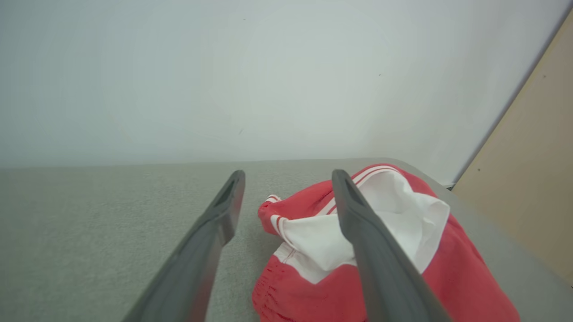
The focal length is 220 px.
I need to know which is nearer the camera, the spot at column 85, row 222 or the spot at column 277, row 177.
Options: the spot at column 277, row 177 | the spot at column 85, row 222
the spot at column 85, row 222
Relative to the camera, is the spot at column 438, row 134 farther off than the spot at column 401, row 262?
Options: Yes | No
Yes
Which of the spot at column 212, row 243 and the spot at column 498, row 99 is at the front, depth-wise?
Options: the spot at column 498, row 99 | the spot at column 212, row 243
the spot at column 212, row 243
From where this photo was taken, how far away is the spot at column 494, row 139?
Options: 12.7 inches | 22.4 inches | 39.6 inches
39.6 inches
